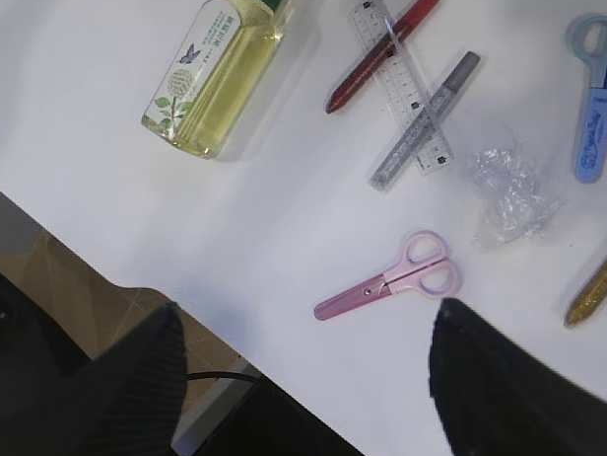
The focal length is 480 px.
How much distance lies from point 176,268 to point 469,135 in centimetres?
29.8

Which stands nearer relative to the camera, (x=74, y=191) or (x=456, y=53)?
(x=456, y=53)

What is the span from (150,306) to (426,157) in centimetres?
119.0

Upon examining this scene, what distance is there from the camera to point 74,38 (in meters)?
0.557

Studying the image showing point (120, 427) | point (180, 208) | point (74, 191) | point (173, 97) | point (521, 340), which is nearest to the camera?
point (120, 427)

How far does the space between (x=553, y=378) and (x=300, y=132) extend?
379 millimetres

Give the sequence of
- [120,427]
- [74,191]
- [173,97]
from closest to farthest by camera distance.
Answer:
1. [120,427]
2. [173,97]
3. [74,191]

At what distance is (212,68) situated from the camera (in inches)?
16.18

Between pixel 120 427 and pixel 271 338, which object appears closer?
pixel 120 427

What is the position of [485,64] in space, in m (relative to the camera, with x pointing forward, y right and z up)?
(0.385, 0.146, 0.131)

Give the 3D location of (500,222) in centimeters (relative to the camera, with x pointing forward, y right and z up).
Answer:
(37.3, 15.2, 0.4)

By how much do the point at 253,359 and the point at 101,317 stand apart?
3.871ft

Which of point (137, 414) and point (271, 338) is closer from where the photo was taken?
point (137, 414)

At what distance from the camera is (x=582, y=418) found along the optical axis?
0.230ft

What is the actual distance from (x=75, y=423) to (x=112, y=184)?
0.485 m

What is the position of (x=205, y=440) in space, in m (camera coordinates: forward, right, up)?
(0.716, -0.141, -0.306)

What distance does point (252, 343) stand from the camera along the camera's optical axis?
0.444 m

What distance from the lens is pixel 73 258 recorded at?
152.9 cm

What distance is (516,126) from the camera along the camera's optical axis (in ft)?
1.225

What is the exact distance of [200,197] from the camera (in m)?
0.478

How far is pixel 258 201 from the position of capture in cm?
45.3

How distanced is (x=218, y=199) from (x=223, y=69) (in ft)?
0.401

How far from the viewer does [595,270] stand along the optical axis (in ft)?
1.139
